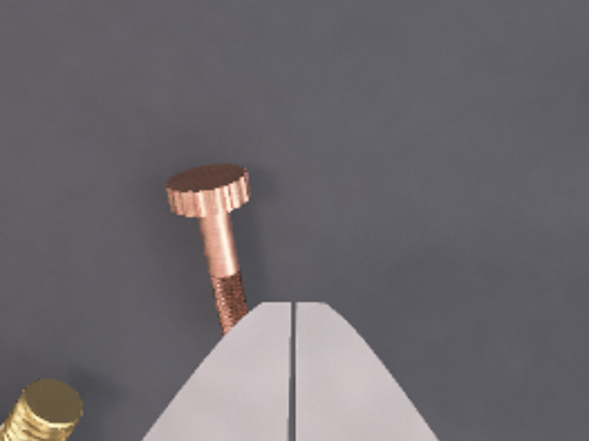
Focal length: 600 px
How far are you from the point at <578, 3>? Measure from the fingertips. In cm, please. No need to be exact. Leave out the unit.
10
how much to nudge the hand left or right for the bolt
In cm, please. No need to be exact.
left: 2
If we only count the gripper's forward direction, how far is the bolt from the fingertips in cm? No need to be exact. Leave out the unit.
3
